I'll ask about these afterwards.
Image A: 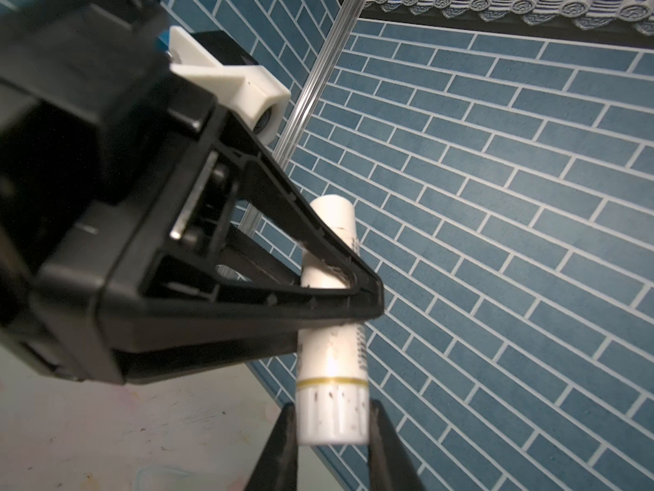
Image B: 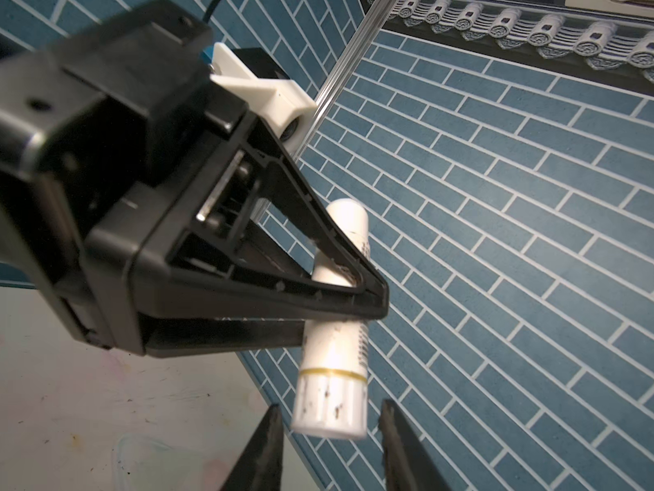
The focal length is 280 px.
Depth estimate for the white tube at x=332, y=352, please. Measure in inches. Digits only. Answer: 4
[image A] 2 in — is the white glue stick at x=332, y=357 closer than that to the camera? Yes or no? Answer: no
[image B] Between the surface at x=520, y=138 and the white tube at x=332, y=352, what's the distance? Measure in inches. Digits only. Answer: 23
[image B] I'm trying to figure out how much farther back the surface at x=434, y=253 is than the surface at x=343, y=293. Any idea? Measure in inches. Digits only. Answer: 18
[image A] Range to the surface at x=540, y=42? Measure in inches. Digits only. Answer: 20
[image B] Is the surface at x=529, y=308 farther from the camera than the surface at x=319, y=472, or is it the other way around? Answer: surface at x=319, y=472
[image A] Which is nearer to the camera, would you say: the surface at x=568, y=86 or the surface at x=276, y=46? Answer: surface at x=568, y=86
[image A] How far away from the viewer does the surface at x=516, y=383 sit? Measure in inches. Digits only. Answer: 17
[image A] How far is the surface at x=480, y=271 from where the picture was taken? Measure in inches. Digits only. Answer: 19
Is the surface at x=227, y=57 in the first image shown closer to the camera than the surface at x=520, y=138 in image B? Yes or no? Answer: yes
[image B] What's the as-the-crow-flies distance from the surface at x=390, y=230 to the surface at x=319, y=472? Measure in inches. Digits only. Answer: 19
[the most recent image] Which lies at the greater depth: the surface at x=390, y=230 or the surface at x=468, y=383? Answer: surface at x=390, y=230
